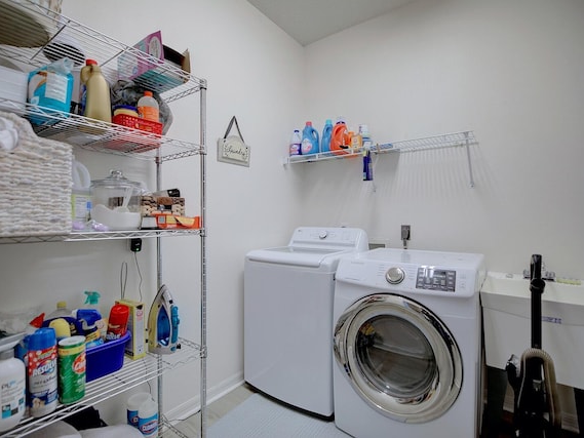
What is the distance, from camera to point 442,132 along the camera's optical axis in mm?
2075

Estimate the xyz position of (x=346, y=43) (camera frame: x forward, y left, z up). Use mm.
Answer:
(2537, -452, 1459)

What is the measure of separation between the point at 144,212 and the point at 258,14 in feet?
6.12

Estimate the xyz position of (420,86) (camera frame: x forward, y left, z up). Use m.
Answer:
(2.18, -0.92, 0.95)

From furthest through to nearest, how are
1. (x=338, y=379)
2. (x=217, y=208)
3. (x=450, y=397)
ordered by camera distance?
(x=217, y=208) > (x=338, y=379) > (x=450, y=397)

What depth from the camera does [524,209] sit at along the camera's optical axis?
5.94 feet

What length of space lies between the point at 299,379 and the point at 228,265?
2.68 ft

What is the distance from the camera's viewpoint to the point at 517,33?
184cm

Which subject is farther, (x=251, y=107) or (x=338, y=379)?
(x=251, y=107)

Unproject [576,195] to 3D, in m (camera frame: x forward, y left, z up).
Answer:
(1.68, -1.57, 0.13)

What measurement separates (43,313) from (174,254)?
62 cm

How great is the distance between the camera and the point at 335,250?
2.14 metres

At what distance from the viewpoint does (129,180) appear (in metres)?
1.38

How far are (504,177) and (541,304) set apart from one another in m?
0.90

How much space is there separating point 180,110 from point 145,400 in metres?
1.47

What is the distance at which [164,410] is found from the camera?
1.63m

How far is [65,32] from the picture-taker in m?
1.12

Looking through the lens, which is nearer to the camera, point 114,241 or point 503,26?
point 114,241

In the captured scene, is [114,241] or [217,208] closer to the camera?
[114,241]

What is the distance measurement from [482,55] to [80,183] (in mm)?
2344

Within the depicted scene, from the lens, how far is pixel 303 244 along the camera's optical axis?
2.32 m

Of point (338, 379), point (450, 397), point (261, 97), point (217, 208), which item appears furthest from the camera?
point (261, 97)

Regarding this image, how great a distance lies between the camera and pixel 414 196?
7.23 feet
